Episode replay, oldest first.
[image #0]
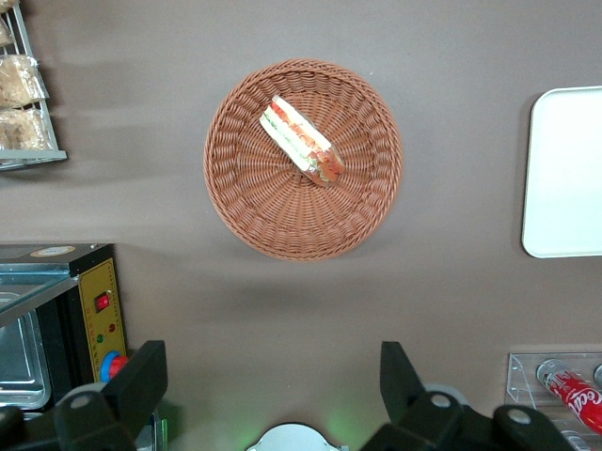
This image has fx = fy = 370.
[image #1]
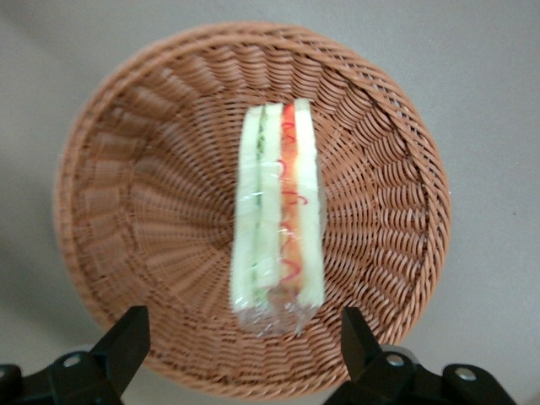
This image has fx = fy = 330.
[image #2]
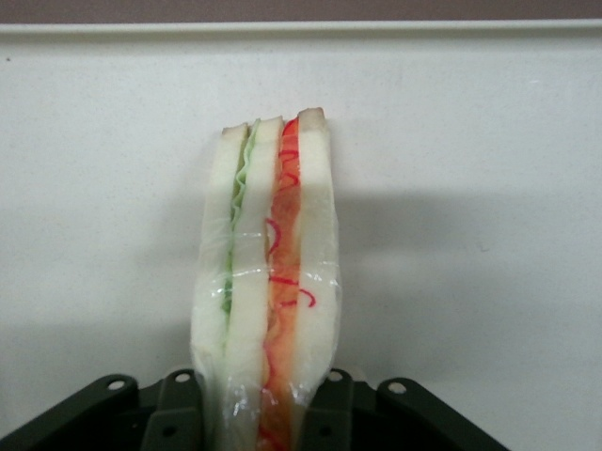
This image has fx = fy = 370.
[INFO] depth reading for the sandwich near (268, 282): 0.117 m
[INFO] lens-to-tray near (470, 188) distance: 0.188 m
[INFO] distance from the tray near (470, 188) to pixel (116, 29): 0.186 m
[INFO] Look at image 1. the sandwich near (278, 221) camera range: 0.181 m
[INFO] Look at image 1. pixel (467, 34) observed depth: 0.253 m
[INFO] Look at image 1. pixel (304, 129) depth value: 0.224 m
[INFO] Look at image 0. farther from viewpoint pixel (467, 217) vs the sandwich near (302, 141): pixel (467, 217)
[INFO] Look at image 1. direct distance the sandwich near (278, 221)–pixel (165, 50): 0.139 m
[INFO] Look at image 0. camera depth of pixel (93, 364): 0.572 m
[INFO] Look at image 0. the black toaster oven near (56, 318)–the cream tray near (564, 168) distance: 0.804 m
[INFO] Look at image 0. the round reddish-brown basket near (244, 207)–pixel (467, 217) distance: 0.367 m
